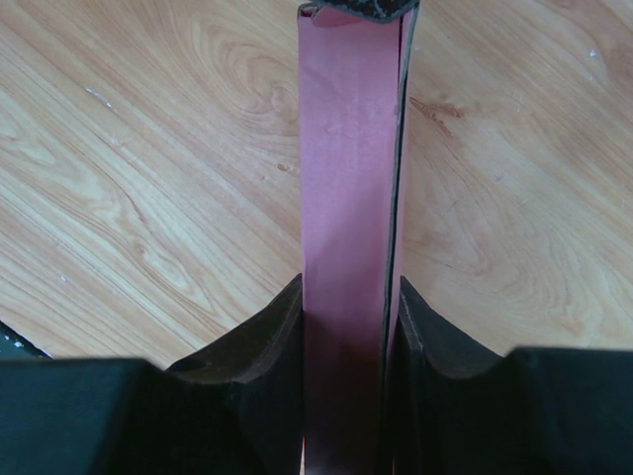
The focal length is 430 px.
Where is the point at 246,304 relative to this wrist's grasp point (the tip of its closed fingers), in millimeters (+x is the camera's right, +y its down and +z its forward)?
(-37, 13, 47)

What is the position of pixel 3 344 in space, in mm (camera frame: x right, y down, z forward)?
(-150, 52, 215)

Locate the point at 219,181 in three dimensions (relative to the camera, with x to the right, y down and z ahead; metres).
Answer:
(-0.042, -0.024, 0.187)

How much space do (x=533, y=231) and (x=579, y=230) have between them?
0.019 meters

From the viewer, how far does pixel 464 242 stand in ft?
0.582

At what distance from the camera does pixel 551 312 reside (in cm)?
17.7

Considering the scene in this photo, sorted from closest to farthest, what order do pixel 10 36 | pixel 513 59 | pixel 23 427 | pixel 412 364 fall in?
pixel 23 427
pixel 412 364
pixel 513 59
pixel 10 36

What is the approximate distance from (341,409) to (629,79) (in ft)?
0.540

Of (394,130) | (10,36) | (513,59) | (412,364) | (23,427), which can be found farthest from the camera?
(10,36)

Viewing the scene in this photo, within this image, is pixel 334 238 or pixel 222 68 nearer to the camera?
pixel 334 238

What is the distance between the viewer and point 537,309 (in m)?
0.178

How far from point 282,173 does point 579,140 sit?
0.402 ft

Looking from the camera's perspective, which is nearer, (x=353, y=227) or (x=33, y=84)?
(x=353, y=227)

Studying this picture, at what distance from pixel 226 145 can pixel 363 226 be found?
10.3cm

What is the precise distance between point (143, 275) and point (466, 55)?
0.169 m

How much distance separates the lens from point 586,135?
0.162 m

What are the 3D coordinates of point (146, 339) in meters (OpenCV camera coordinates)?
(-0.080, 0.048, 0.206)

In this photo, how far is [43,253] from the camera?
20.5 centimetres

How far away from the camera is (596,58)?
156mm

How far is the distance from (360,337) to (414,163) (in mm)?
93

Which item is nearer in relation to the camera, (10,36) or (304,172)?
(304,172)

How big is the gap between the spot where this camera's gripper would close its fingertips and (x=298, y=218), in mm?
46

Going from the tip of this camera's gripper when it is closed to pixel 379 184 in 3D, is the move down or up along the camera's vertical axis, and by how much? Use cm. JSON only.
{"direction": "up", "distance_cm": 2.9}

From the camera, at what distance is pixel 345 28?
0.093 m

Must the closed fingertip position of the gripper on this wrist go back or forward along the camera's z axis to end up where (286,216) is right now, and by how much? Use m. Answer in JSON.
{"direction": "forward", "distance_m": 0.036}

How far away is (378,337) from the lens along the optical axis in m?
0.104

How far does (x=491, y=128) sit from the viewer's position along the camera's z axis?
0.167 m
